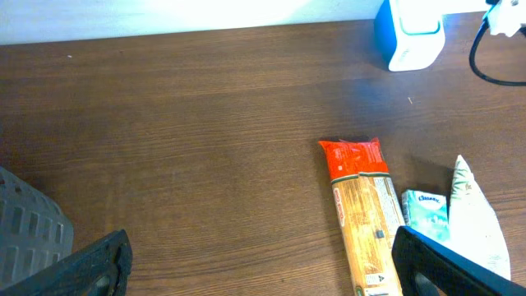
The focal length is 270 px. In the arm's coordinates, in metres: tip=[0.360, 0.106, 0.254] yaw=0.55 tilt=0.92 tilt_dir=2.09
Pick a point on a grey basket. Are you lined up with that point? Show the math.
Grey basket: at (35, 225)
Spot straight below the gripper: (252, 269)
Gap right in the picture ≈ -0.207 m
Gap up in the picture ≈ 0.032 m
Picture right, in the arm's axes = (cos(yaw), sin(yaw)) = (cos(0.55), sin(0.55)) = (0.853, 0.523)
Picture up, in the arm's axes = (-sin(yaw), cos(yaw)) = (-0.523, 0.853)
Move = gap right · picture right + gap up · picture up = -0.207 · (0.853, 0.523) + 0.032 · (-0.523, 0.853) = (-0.193, -0.081) m
Goal = tip + move = (0.360, 0.106) + (-0.193, -0.081) = (0.167, 0.025) m
Length of the move = √((-0.193)² + (-0.081)²) = 0.209 m
Lined up (within 0.02 m)? 0.209 ≥ 0.02, so no
